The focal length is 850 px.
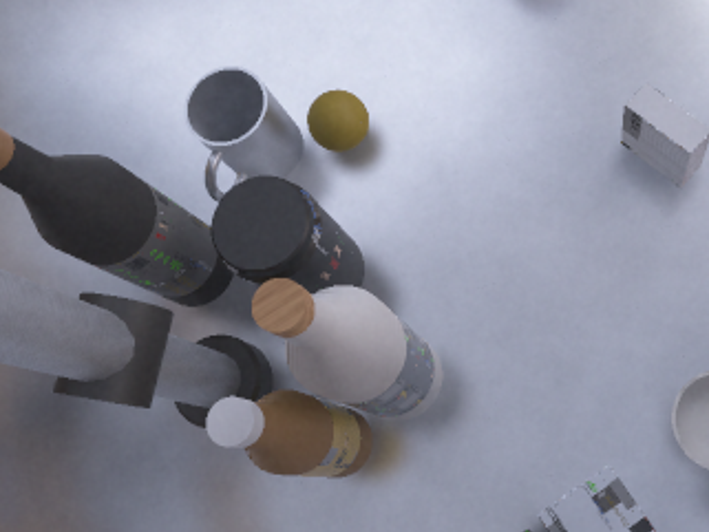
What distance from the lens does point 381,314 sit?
0.563 meters

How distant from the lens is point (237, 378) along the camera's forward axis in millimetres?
744

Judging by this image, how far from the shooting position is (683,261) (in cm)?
70.6

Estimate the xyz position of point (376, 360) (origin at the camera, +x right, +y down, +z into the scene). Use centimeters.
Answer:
(1.5, 6.1, 55.3)

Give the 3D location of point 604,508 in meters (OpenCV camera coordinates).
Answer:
(0.182, 0.179, 0.605)

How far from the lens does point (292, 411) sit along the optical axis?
59.2 centimetres

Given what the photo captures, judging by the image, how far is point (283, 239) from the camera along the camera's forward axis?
641 millimetres

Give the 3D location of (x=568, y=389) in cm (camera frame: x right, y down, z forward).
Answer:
(18.1, 10.6, 70.6)

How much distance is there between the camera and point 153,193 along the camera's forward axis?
0.686 meters

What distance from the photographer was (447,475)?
0.716m

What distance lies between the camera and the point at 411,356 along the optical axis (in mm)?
616

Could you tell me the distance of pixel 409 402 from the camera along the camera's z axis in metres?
0.672
